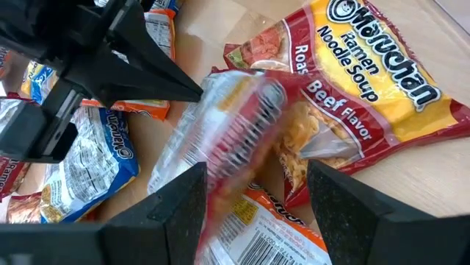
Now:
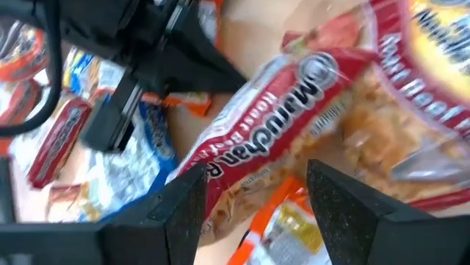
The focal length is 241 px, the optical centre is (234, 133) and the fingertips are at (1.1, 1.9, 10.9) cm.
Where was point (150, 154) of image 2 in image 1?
[109, 156]
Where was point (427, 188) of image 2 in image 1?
[329, 163]
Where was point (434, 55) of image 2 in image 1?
[330, 60]
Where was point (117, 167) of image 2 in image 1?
[77, 170]
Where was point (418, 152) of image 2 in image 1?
[317, 136]
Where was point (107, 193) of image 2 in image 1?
[69, 195]
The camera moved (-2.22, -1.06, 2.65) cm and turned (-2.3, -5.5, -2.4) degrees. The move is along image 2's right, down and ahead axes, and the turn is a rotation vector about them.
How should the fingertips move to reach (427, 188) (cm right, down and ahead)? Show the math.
Match in image 1: (329, 163)
Lens distortion: small
Without the rotation = (329, 163) rotated by (2.3, 5.5, 2.4) degrees = (355, 159)
Parallax in x = 355 - 427 = -72 px
Pixels from centre = 355 - 234 = 121 px
Depth = (focal length · move right - pixels from centre · move ahead) / parallax = (241 · (-2.22) - 121 · 2.65) / (-72) = (-535.02 - 320.65) / (-72) = -855.67 / (-72) = 11.9 cm
Right of the camera ≈ 9.7 cm
Down from the camera ≈ 2.8 cm
Offset = (right, down, depth) - fingertips = (9.7, 2.8, 11.9) - (1.1, 1.9, 10.9) = (8.6, 0.9, 1.0) cm
Between the fingers? no
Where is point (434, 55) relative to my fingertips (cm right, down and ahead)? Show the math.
Match in image 1: (330, 60)
Lens distortion: small
Without the rotation = (330, 60) rotated by (2.3, 5.5, 2.4) degrees = (363, 51)
Parallax in x = 363 - 434 = -71 px
Pixels from centre = 363 - 234 = 129 px
Depth = (focal length · move right - pixels from centre · move ahead) / parallax = (241 · (-2.22) - 129 · 2.65) / (-71) = (-535.02 - 341.85) / (-71) = -876.87 / (-71) = 12.4 cm
Right of the camera ≈ 10.5 cm
Down from the camera ≈ -4.1 cm
Offset = (right, down, depth) - fingertips = (10.5, -4.1, 12.4) - (1.1, 1.9, 10.9) = (9.4, -6.0, 1.5) cm
Between the fingers? no
